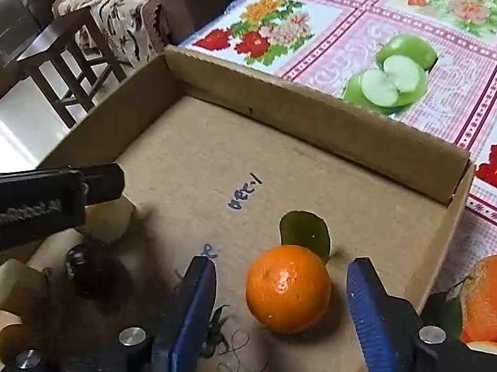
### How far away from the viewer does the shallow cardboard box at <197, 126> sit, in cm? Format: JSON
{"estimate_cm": 22.9}

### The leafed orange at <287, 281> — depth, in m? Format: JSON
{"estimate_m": 0.128}

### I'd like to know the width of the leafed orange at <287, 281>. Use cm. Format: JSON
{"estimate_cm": 3.2}

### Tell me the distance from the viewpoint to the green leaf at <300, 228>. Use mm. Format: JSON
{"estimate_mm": 145}

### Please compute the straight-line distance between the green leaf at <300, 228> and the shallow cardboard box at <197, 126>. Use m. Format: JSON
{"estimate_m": 0.115}

